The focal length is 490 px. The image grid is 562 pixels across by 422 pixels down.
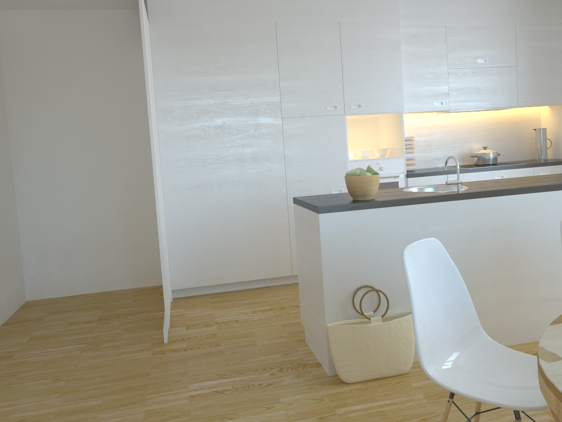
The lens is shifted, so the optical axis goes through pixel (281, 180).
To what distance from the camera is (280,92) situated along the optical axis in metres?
4.40

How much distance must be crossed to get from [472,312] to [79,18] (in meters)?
4.27

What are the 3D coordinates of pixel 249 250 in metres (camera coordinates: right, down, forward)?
(-0.28, 0.64, 4.41)

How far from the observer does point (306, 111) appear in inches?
175

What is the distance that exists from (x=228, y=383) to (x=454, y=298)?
4.71 feet

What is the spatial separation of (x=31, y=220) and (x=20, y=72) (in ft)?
4.51

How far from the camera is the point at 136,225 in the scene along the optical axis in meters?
4.78

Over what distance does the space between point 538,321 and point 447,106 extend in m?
2.56

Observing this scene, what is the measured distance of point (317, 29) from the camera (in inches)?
175

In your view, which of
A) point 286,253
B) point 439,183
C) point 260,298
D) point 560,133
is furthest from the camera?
point 560,133

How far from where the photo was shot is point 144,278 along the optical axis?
4817 mm

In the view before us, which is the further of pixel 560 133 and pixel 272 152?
pixel 560 133

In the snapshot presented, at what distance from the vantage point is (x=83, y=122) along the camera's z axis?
4.63 metres

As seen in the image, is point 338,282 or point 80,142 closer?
point 338,282

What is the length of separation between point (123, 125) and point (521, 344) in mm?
3784

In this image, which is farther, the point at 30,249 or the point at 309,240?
the point at 30,249

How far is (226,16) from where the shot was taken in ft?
14.0

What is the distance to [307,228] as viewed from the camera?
9.55 ft

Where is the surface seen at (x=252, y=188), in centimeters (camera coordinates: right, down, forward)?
(-26, 7, 438)

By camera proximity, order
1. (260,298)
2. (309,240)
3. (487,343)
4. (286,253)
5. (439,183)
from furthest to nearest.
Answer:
(439,183), (286,253), (260,298), (309,240), (487,343)

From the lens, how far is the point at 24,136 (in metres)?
4.52

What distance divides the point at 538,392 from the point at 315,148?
3.14 meters

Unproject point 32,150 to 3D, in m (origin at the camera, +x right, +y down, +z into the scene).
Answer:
(-2.32, -0.28, 4.55)
